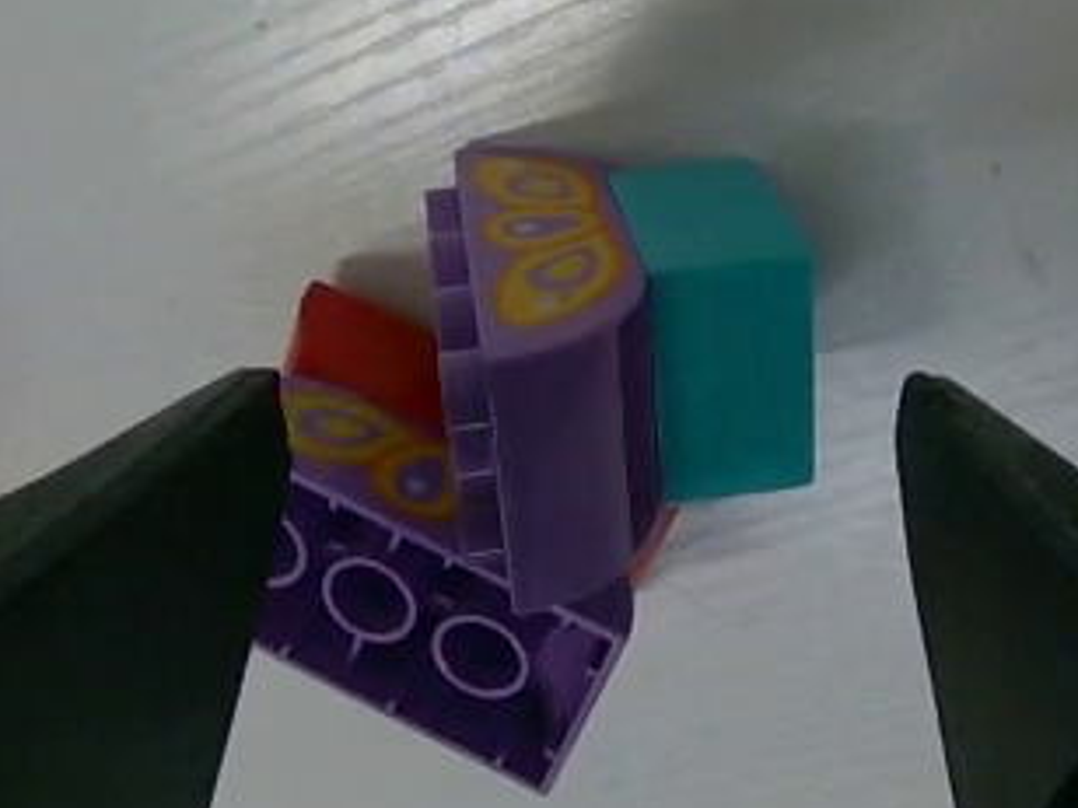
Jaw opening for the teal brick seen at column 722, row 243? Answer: It measures about 1.8 cm.
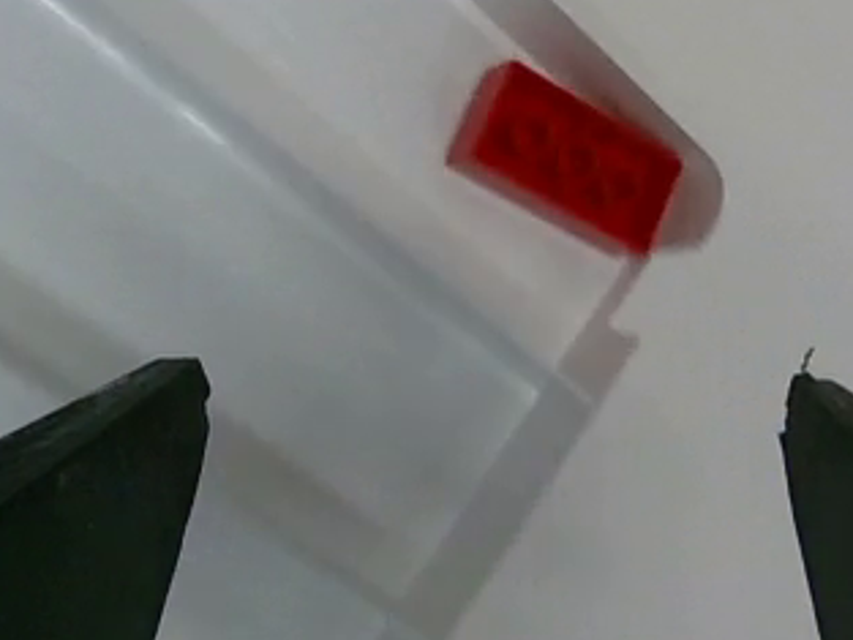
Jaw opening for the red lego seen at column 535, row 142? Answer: It measures about 3.5 cm.
